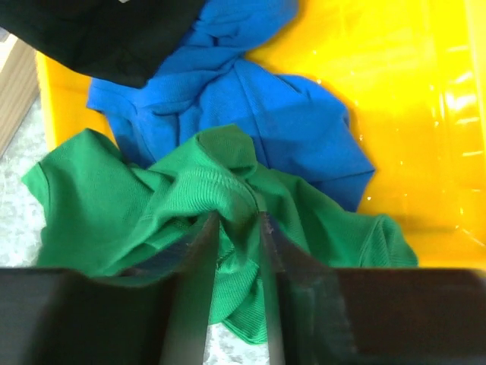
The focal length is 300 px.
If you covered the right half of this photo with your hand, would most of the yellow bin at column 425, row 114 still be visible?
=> no
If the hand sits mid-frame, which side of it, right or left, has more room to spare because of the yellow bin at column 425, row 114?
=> left
